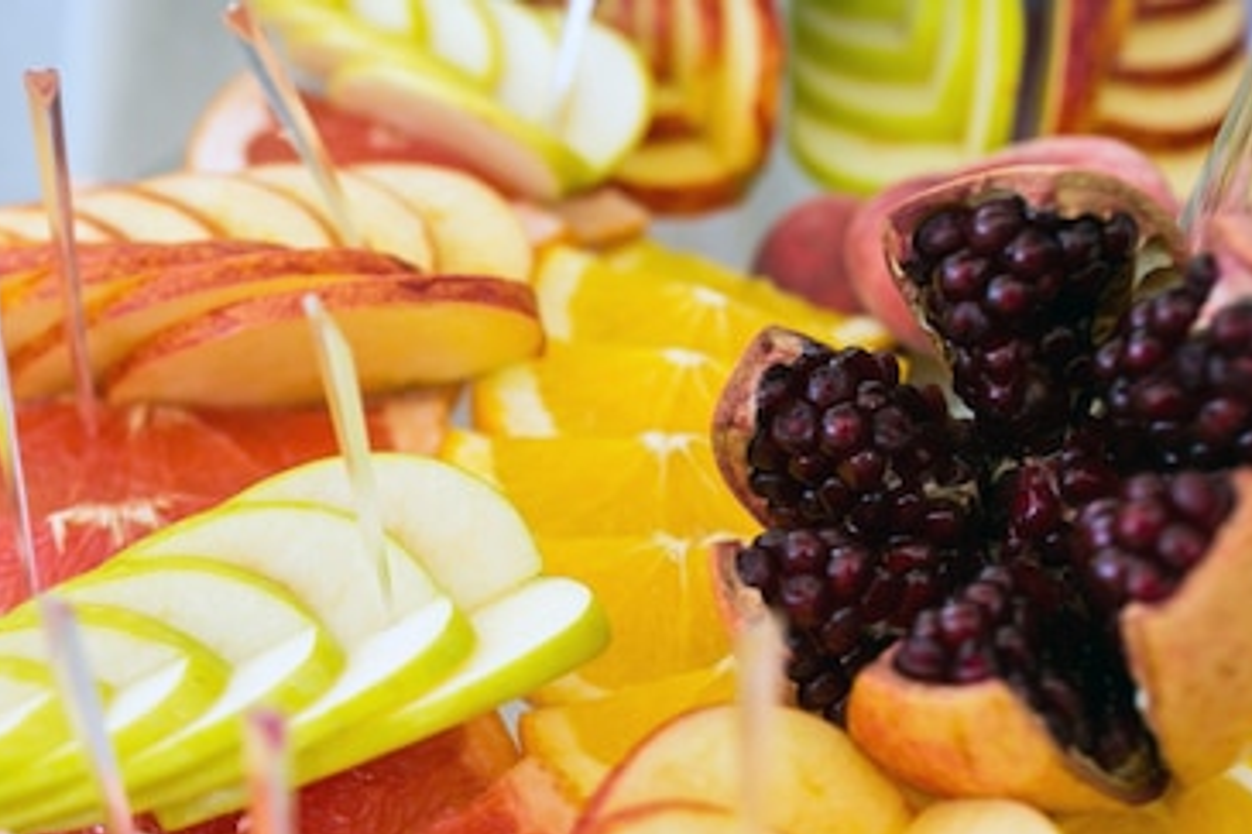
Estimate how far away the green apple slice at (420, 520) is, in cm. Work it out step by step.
Edges: (237, 499), (540, 572)
Physical size: about 4.6 cm
Size in pixels = sqrt((540 - 237)^2 + (572 - 499)^2) = 312 px
Focal length: about 3420 px
Depth = focal length * physical size / size in pixels = 3420 * 4.6 / 312 = 50.4 cm
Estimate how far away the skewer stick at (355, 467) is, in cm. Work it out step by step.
Edges: (318, 296), (395, 613)
Physical size: about 4.6 cm
Size in pixels = sqrt((395 - 318)^2 + (613 - 296)^2) = 326 px
Depth = focal length * physical size / size in pixels = 3420 * 4.6 / 326 = 48.3 cm
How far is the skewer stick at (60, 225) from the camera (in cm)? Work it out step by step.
Edges: (42, 68), (82, 416)
Physical size: about 5.4 cm
Size in pixels = sqrt((82 - 42)^2 + (416 - 68)^2) = 350 px
Depth = focal length * physical size / size in pixels = 3420 * 5.4 / 350 = 52.8 cm
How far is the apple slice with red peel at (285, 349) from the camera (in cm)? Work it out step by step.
Edges: (105, 385), (541, 327)
Physical size: about 7.1 cm
Size in pixels = sqrt((541 - 105)^2 + (385 - 327)^2) = 440 px
Depth = focal length * physical size / size in pixels = 3420 * 7.1 / 440 = 55.2 cm
